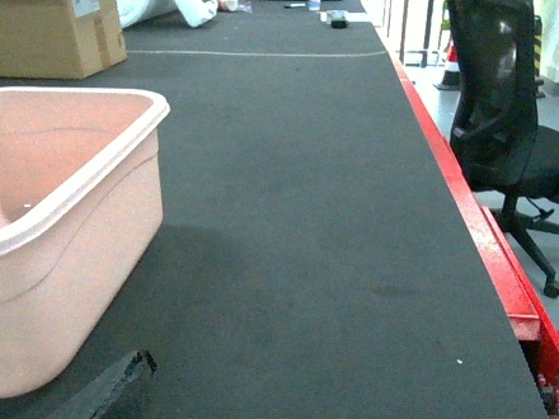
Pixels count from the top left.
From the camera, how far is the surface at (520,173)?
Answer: 1.643 metres
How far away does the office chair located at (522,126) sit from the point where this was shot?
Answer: 1.591 metres
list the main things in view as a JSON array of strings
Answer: ["pale pink plastic bin", "cardboard box", "black office chair", "dark work surface with red edge", "white bag-like item", "dark gripper tip"]
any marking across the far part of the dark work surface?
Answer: a thin pale line
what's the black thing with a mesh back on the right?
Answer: an office chair
